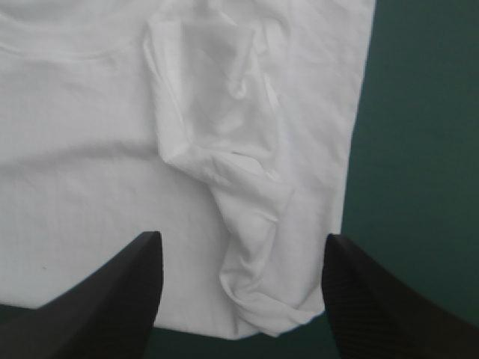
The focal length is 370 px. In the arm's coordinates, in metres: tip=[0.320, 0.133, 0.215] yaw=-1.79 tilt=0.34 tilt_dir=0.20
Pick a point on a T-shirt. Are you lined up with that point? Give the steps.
T-shirt: at (190, 120)
Where the gripper would land: (264, 205)
Offset right in the image ≈ -0.052 m
Offset up in the image ≈ 0.053 m
Image right, in the arm's axes = (cos(yaw), sin(yaw)) = (cos(-1.79), sin(-1.79)) = (-0.217, -0.976)
Image up, in the arm's axes = (-sin(yaw), cos(yaw)) = (0.976, -0.217)
Move = offset right × image right + offset up × image up = -0.052 × (-0.217, -0.976) + 0.053 × (0.976, -0.217) = (0.063, 0.039) m
New position = tip + move = (0.320, 0.133) + (0.063, 0.039) = (0.383, 0.172) m
Length of the move = √(0.063² + 0.039²) = 0.074 m
Lined up (within 0.02 m)? 0.074 ≥ 0.02, so no
